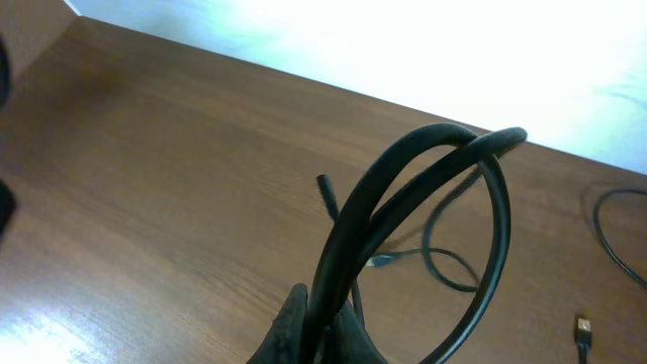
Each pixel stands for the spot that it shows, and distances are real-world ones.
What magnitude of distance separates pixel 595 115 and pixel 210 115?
638 millimetres

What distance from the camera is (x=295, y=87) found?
0.663 m

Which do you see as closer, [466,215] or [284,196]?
[466,215]

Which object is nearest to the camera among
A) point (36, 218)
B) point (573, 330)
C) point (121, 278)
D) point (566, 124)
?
point (573, 330)

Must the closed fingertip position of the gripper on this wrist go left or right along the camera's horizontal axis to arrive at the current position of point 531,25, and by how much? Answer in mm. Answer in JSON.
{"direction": "right", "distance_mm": 245}

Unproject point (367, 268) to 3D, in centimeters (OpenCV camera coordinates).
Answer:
(7.0, 12.9, 48.7)

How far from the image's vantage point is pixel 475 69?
464 mm

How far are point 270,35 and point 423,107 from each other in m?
0.310

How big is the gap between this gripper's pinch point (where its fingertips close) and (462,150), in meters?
0.059

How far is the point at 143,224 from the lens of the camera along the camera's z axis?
576mm

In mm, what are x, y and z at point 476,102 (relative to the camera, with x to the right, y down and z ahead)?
(248, -125, 518)

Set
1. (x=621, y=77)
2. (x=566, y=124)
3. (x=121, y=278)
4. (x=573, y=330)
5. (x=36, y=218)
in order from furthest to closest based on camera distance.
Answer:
(x=36, y=218) → (x=121, y=278) → (x=566, y=124) → (x=573, y=330) → (x=621, y=77)

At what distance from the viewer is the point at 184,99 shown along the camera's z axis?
0.694 m

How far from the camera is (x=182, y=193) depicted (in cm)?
59.2

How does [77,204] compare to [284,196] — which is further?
[77,204]

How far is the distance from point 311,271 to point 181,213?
0.840 ft

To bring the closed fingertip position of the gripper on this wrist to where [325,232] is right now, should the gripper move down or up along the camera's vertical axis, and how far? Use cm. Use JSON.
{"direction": "down", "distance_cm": 4.6}

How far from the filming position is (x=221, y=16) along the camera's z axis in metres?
0.622

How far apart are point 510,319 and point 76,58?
3.496 ft

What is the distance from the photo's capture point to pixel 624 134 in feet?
1.469

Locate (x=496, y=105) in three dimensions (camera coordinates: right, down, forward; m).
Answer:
(0.273, -0.117, 0.505)

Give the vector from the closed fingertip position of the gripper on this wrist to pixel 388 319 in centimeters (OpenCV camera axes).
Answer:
(9.5, 15.6, 35.9)

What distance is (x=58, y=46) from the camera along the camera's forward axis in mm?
847

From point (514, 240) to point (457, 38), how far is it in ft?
0.971

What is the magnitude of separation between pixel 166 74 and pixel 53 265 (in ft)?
1.446

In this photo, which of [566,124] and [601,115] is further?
[566,124]

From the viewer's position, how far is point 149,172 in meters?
0.624
